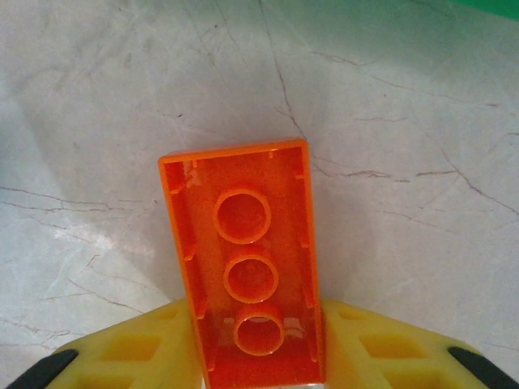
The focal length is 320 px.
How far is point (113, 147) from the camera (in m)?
0.08
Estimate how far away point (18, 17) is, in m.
0.07
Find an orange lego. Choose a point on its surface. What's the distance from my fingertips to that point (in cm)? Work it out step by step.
Where the fingertips would meet: at (260, 315), depth ~ 9.3 cm
Orange lego: at (238, 202), depth ~ 7.9 cm
Forward = object depth - fingertip depth = 7.9 - 9.3 = -1.4 cm
Right of the fingertips ~ -0.6 cm
Down from the fingertips ~ -3.3 cm
Total distance = sqrt(forward**2 + right**2 + down**2) = sqrt((-1.4)**2 + (-0.6)**2 + (-3.3)**2) = 3.6 cm
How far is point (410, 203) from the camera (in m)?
0.08
